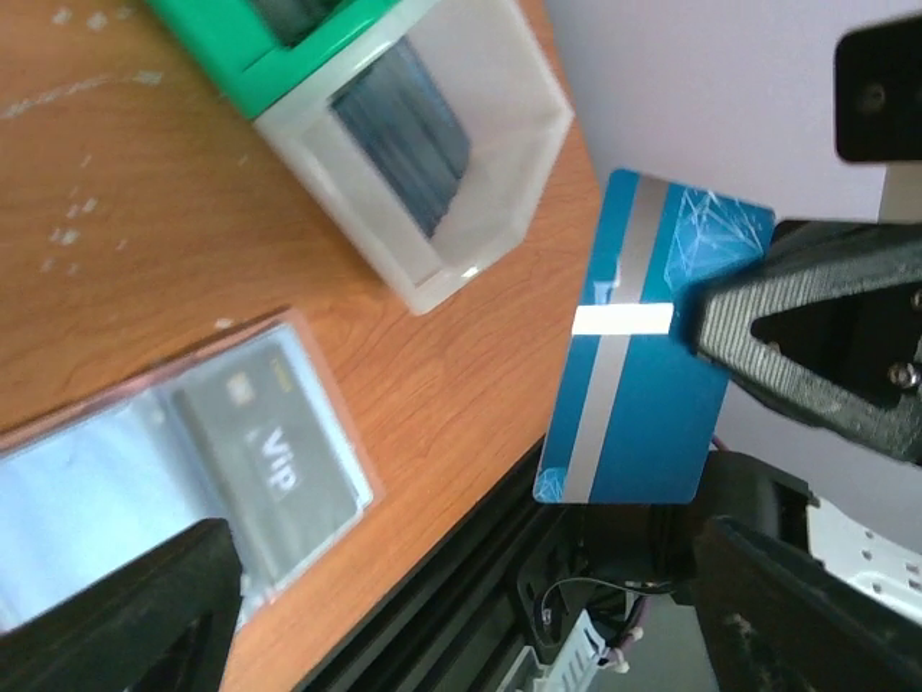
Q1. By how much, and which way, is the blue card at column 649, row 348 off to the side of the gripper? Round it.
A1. Approximately 0.05 metres to the right.

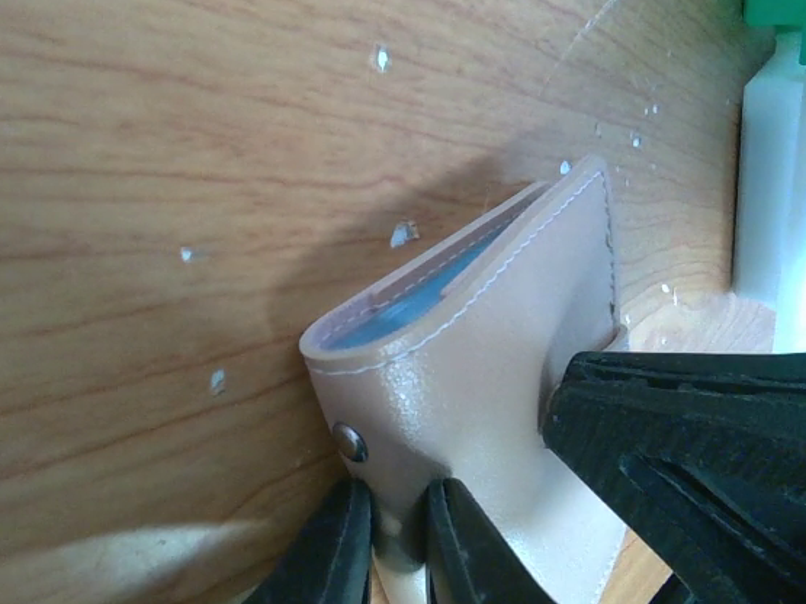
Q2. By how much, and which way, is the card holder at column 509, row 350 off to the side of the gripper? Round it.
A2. Approximately 0.02 metres to the right.

